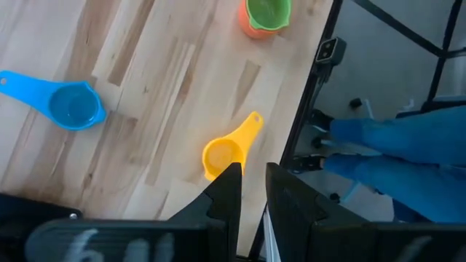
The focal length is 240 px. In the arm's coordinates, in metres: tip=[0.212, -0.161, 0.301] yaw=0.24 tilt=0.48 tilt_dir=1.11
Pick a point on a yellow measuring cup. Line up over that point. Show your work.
Yellow measuring cup: pixel (226, 151)
Going straight down, the gripper lands at: (183, 145)
Gap right in the picture ≈ 0.067 m
Gap up in the picture ≈ -0.010 m
Picture right, in the arm's axes = (cos(yaw), sin(yaw)) = (cos(0.24), sin(0.24)) = (0.971, 0.238)
Picture up, in the arm's axes = (-sin(yaw), cos(yaw)) = (-0.238, 0.971)
Move = gap right * picture right + gap up * picture up = 0.067 * (0.971, 0.238) + (-0.010) * (-0.238, 0.971) = (0.067, 0.006) m
Target = tip + move = (0.212, -0.161) + (0.067, 0.006) = (0.279, -0.155) m
Length of the move = sqrt(0.067^2 + 0.006^2) = 0.067 m
Already lined up (within 0.02 m)? 0.067 >= 0.02, so no
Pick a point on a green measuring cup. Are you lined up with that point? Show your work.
Green measuring cup: pixel (269, 12)
Going straight down, the gripper lands at: (183, 145)
Gap right in the picture ≈ 0.152 m
Gap up in the picture ≈ 0.244 m
Picture right, in the arm's axes = (cos(yaw), sin(yaw)) = (cos(0.24), sin(0.24)) = (0.971, 0.238)
Picture up, in the arm's axes = (-sin(yaw), cos(yaw)) = (-0.238, 0.971)
Move = gap right * picture right + gap up * picture up = 0.152 * (0.971, 0.238) + 0.244 * (-0.238, 0.971) = (0.090, 0.273) m
Target = tip + move = (0.212, -0.161) + (0.090, 0.273) = (0.302, 0.112) m
Length of the move = sqrt(0.090^2 + 0.273^2) = 0.287 m
Lined up (within 0.02 m)? 0.287 >= 0.02, so no
